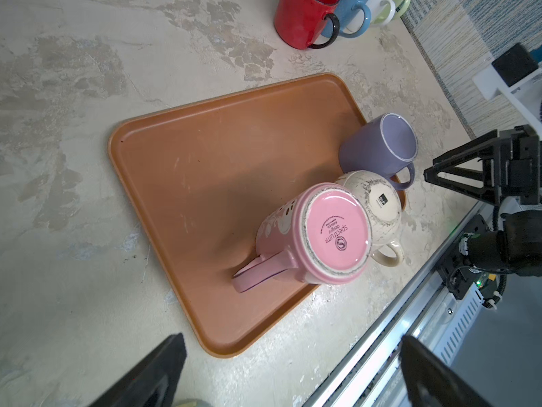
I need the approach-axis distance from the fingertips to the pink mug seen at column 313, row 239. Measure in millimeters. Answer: 95 mm.
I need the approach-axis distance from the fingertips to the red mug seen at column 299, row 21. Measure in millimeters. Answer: 386 mm.
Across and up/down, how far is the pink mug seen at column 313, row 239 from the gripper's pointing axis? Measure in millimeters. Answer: Right: 20 mm / down: 29 mm.
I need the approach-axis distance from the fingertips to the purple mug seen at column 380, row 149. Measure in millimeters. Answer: 244 mm.
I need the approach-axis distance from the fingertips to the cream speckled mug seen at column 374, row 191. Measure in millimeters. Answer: 182 mm.
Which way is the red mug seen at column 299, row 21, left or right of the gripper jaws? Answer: Right.
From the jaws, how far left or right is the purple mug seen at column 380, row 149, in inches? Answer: Right: 4.9 in.
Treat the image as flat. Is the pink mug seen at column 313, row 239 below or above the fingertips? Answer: Above.
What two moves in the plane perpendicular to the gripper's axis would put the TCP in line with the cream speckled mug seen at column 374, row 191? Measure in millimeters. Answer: Right: 100 mm / down: 28 mm.
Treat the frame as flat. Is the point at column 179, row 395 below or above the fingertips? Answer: Below.
